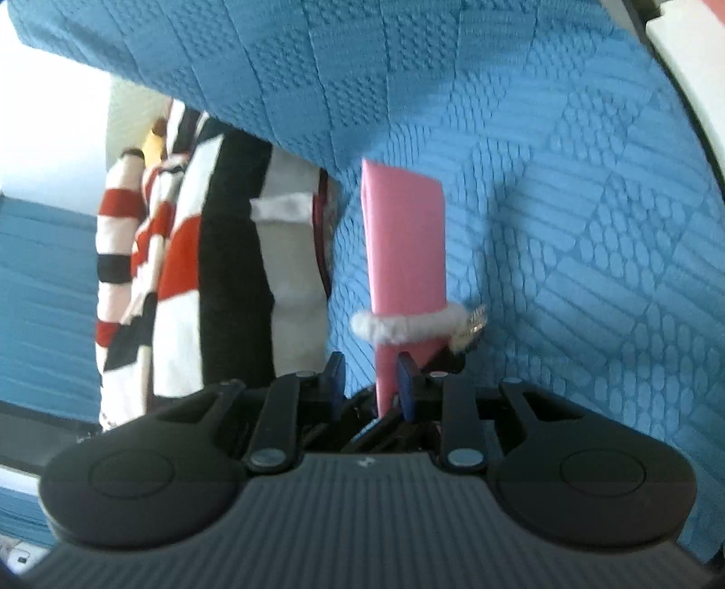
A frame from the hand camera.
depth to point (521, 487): 44 mm
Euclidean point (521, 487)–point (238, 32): 341 mm
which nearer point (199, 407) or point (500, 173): Point (199, 407)
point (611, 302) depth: 153 mm
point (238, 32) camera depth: 220 mm
